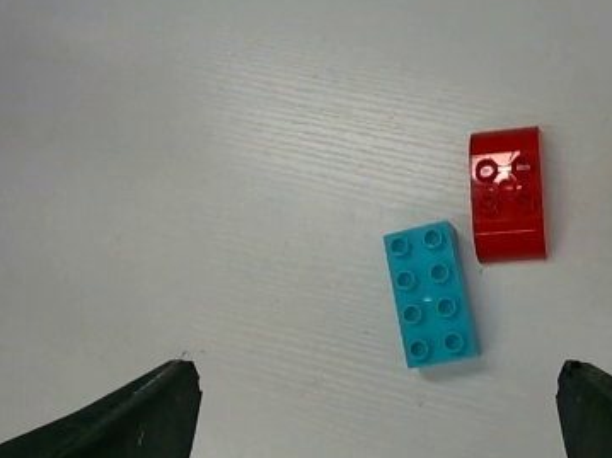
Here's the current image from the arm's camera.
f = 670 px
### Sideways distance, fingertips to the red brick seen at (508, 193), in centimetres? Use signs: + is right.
+6

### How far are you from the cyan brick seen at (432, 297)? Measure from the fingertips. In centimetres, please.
16

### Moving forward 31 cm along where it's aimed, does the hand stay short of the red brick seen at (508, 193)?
no

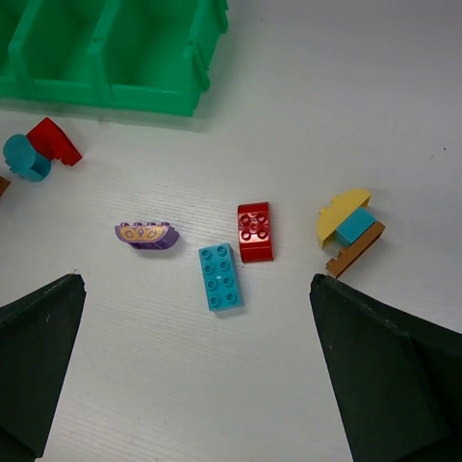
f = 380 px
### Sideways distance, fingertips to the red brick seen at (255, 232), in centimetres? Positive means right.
+6

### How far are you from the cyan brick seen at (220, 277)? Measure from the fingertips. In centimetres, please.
23

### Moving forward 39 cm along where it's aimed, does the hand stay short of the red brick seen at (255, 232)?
no

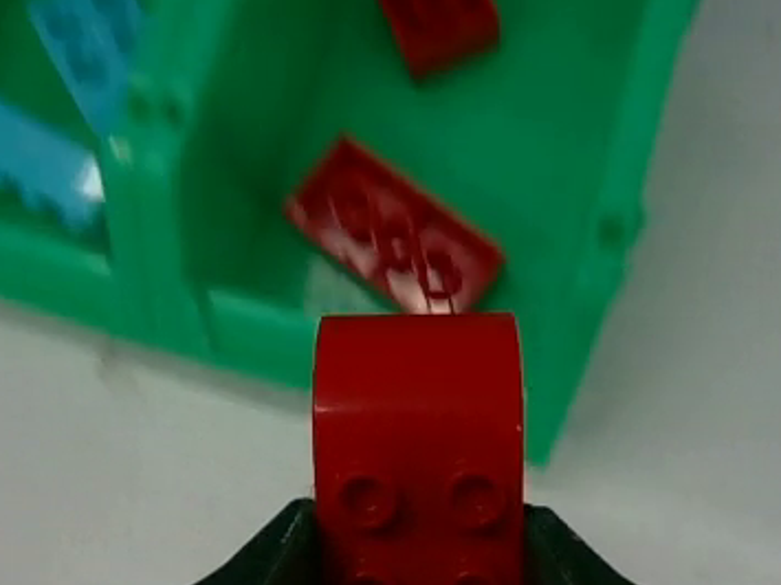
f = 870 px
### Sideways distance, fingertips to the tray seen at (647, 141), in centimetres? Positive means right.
+5

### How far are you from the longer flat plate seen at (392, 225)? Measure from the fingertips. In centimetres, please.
13

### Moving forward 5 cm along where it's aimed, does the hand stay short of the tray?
yes

